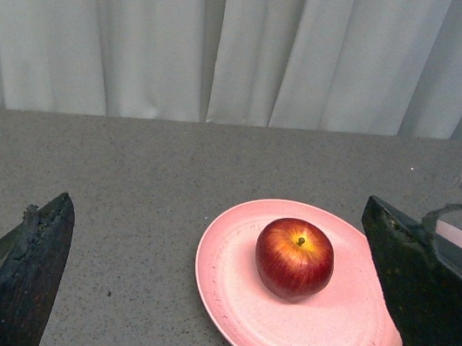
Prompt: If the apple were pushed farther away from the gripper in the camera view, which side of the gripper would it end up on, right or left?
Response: right

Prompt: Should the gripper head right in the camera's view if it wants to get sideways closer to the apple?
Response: yes

